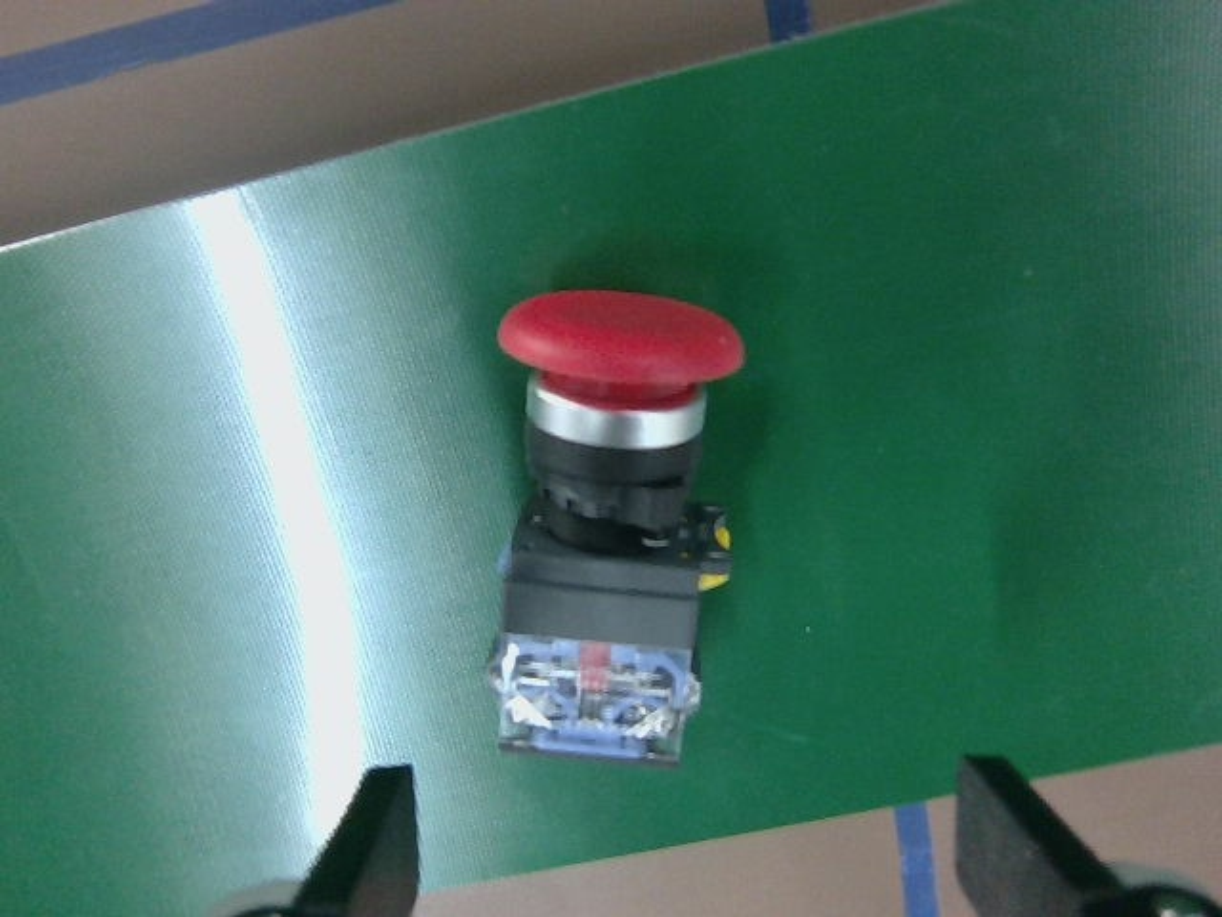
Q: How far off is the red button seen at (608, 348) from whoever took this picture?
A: Approximately 0.136 metres.
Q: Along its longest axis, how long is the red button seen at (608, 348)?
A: Around 0.039 metres long.
